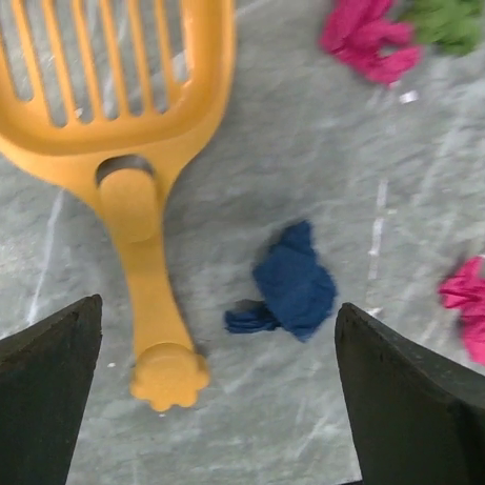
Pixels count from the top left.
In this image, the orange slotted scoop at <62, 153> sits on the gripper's left.
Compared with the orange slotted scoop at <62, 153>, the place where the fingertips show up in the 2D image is lower.
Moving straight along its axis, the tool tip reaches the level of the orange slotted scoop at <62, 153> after 61 millimeters.
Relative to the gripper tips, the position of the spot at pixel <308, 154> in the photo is higher.
